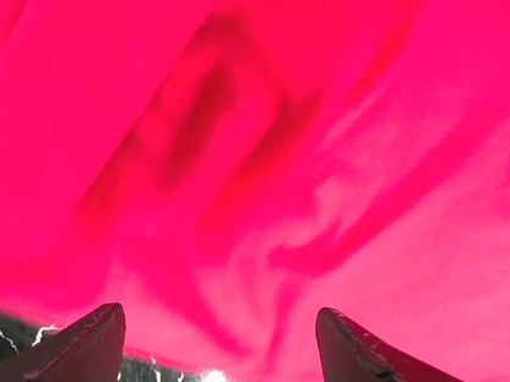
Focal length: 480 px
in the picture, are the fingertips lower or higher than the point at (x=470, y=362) Higher
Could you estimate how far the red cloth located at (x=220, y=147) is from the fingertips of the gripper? About 7.2 centimetres
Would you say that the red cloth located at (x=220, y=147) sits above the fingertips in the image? Yes
